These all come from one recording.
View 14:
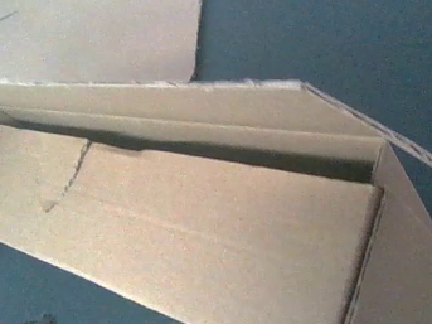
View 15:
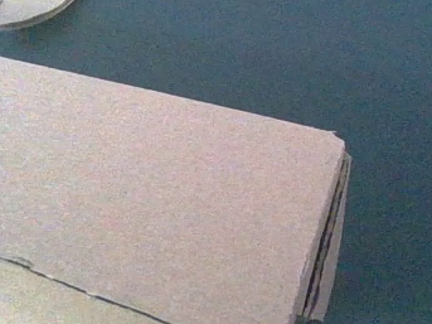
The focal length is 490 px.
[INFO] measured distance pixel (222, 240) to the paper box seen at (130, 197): 2.2 centimeters
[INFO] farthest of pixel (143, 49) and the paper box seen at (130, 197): Pixel (143, 49)
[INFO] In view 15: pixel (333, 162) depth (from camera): 10.7 centimeters
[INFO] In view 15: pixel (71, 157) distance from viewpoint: 11.5 centimeters
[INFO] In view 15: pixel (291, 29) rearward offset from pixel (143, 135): 22.3 centimeters
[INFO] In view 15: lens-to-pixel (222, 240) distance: 9.7 centimeters
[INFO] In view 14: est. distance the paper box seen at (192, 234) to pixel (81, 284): 33.3 centimeters
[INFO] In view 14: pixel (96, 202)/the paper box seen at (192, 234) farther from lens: Pixel (96, 202)
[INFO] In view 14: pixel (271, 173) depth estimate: 16.6 centimeters
